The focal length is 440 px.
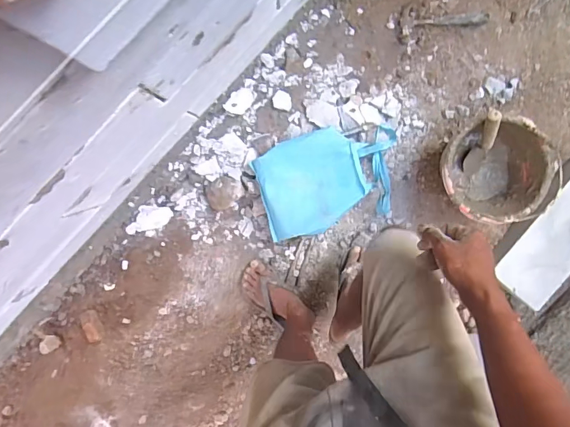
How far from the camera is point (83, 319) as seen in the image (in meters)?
1.283

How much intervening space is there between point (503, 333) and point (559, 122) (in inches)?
39.24

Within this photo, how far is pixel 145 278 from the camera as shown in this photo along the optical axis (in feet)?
4.210

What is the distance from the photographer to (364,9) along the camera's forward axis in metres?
1.171

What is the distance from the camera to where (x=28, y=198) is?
0.621m

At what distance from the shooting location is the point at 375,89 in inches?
47.39

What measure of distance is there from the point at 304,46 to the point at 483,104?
517 mm

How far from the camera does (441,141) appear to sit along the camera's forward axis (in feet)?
3.946

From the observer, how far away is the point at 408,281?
0.631 meters

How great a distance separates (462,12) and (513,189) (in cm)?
48.6

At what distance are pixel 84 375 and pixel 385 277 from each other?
1023mm

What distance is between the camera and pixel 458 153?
3.778 feet

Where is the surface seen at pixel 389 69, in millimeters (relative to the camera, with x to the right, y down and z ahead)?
(287, -397, 1198)

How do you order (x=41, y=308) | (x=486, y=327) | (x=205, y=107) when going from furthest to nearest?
(x=41, y=308) > (x=205, y=107) > (x=486, y=327)

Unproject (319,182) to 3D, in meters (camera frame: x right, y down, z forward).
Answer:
(0.094, -0.084, 1.199)

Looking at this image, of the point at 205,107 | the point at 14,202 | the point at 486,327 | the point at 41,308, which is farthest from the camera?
the point at 41,308

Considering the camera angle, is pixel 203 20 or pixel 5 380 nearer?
pixel 203 20

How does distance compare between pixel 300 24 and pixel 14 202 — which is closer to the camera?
pixel 14 202

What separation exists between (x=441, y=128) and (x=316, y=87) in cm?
36.4

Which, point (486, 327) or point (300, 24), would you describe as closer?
point (486, 327)

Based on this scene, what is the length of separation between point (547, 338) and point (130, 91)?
1.284 metres

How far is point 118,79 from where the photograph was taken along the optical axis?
553 mm

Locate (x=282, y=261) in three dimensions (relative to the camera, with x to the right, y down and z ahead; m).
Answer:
(-0.005, 0.141, 1.294)
